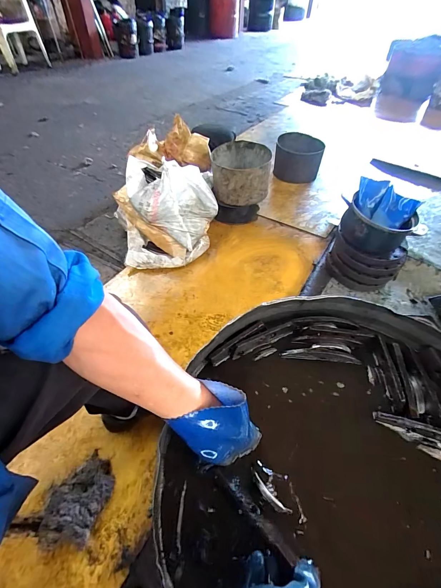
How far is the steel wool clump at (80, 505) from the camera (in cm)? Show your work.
Endpoints: (97, 450), (46, 548)
Physical size ≈ 26.5 cm
Size in pixels = √((97 - 46)² + (548 - 450)²) = 110 px
Focal length ≈ 280 px
Depth = focal length × physical size / size in pixels = 280 × 26.5 / 110 = 67.5 cm
